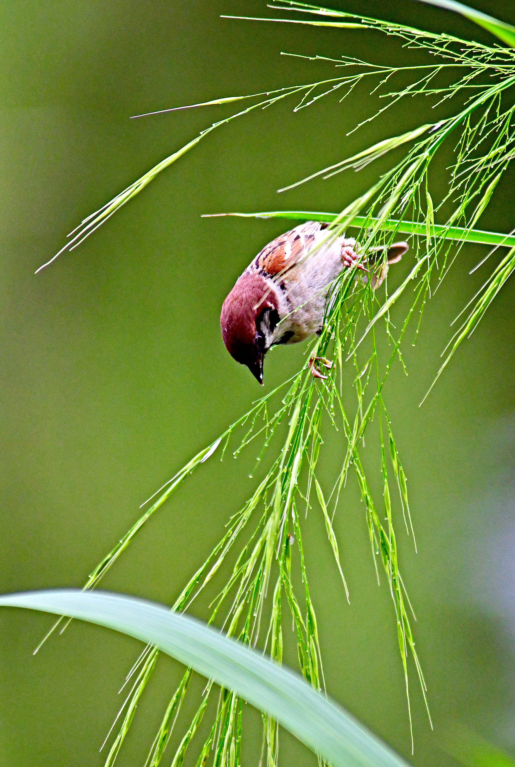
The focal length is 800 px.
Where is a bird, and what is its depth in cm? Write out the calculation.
Location: (291, 291)
Opposite edges: (226, 345), (404, 242)
Apparent size = √((404 - 226)² + (345 - 242)²) = 206 px
Real size ≈ 6.5 cm
Depth = focal length · real size / apparent size = 800 · 6.5 / 206 = 25.2 cm
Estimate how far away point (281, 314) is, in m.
0.255
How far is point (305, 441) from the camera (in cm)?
15.7
